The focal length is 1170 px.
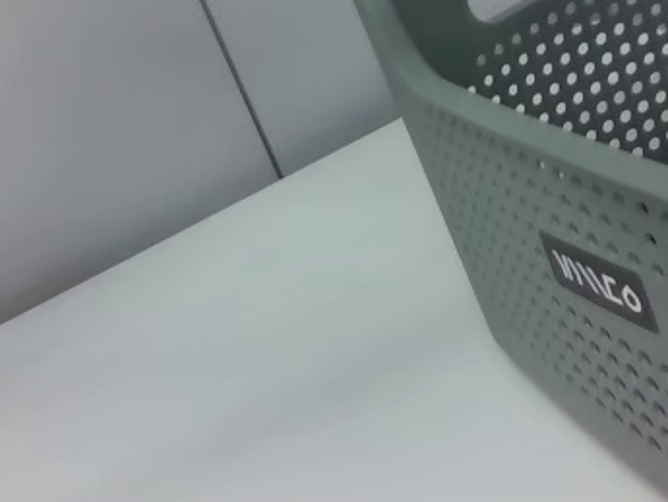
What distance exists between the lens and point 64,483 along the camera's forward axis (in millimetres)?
573

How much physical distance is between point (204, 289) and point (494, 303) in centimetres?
25.1

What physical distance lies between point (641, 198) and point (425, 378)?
0.782ft

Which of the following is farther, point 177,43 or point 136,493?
point 177,43

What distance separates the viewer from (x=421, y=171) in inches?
28.05

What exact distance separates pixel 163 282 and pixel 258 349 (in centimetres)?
13.0

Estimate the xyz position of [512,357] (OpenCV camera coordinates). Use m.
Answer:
(0.076, 0.045, 0.499)

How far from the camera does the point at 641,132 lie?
1.820ft

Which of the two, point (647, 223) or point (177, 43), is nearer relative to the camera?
point (647, 223)

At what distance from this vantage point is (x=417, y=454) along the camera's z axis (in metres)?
0.491

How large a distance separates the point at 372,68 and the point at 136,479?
0.372 m

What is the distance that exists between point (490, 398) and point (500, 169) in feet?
0.484

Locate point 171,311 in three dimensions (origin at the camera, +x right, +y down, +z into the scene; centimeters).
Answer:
(-9.4, 3.5, 68.0)

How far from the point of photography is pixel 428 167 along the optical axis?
0.461 m

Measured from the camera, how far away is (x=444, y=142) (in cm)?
42.6

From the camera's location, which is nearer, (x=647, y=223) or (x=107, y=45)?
(x=647, y=223)

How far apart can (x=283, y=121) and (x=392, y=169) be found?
112 millimetres

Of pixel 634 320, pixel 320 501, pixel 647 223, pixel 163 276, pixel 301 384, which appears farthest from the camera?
pixel 163 276

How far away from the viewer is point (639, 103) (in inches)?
21.61

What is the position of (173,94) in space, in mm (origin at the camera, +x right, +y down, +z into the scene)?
(-107, -104, 775)

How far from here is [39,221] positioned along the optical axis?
0.776 meters

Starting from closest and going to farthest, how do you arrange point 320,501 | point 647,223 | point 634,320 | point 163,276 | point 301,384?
point 647,223 < point 634,320 < point 320,501 < point 301,384 < point 163,276

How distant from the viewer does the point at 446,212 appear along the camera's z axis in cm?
47.1
